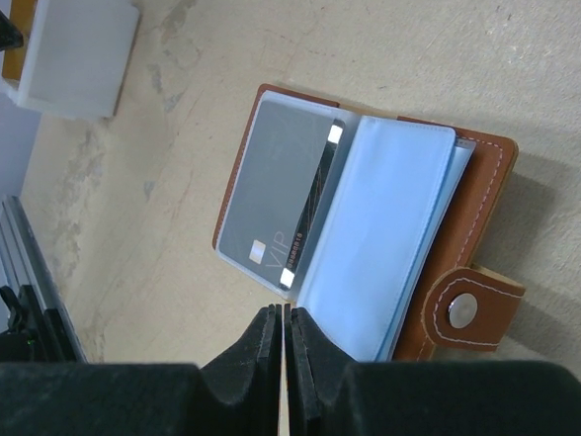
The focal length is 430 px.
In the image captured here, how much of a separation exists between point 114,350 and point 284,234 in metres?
0.233

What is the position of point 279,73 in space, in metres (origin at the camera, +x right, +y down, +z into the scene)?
(-0.007, -0.084, 0.250)

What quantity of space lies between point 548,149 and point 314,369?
0.399ft

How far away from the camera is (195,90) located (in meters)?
0.311

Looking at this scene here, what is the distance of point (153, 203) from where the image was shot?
1.106ft

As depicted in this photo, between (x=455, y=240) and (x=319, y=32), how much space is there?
0.473ft

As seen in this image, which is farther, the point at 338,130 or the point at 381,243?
the point at 338,130

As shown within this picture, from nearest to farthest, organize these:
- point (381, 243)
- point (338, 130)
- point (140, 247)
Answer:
point (381, 243) → point (338, 130) → point (140, 247)

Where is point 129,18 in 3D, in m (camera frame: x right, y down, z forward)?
(-0.143, -0.178, 0.379)

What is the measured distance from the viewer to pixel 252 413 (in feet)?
0.148

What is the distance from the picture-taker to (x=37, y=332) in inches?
18.03

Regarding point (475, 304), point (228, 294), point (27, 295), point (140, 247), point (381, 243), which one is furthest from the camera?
point (27, 295)

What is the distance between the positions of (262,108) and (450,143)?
0.111 m

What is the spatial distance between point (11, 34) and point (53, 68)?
91 mm

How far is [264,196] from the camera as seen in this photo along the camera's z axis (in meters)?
0.220

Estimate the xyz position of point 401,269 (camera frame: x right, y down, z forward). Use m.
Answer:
(0.040, 0.018, 0.154)

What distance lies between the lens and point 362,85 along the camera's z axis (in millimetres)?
207

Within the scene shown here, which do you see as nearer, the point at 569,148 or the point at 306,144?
the point at 569,148

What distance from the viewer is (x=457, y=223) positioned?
0.472 ft

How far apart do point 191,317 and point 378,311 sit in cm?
16.4

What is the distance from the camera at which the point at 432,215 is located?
0.484ft

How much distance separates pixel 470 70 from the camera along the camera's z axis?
17.1 cm

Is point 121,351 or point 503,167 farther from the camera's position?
point 121,351
